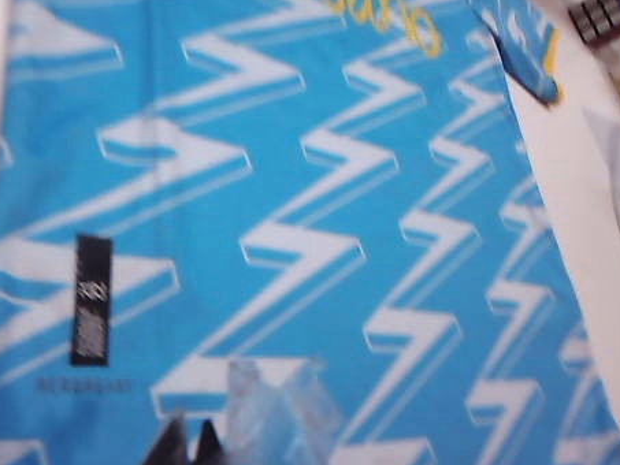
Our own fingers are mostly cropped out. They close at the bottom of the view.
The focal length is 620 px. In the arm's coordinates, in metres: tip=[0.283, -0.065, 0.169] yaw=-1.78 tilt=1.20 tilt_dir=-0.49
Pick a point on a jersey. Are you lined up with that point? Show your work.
Jersey: at (282, 181)
Where the gripper would land if lowered vertically: below the picture
Error right in the picture ≈ 0.125 m
Error up in the picture ≈ 0.180 m
Picture right, in the arm's axes = (cos(yaw), sin(yaw)) = (cos(-1.78), sin(-1.78)) = (-0.208, -0.978)
Picture up, in the arm's axes = (-sin(yaw), cos(yaw)) = (0.978, -0.208)
Move = error right × picture right + error up × picture up = 0.125 × (-0.208, -0.978) + 0.180 × (0.978, -0.208) = (0.150, -0.160) m
New position = tip + move = (0.283, -0.065) + (0.150, -0.160) = (0.433, -0.225) m
Distance to move = √(0.150² + (-0.160)²) = 0.219 m
Lined up (within 0.02 m)? 0.219 ≥ 0.02, so no
